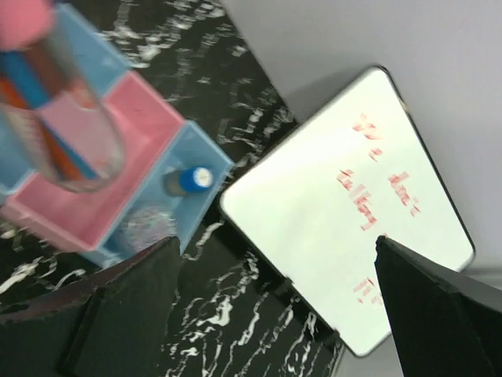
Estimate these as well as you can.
Centering the tool tip on the pink bin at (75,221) calls for a sideways translation of 21 cm to the left.
The left/right gap between the gripper fingers and the pink highlighter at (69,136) measures 10 cm to the left.
Measured from the camera, the pink bin is 35 cm away.
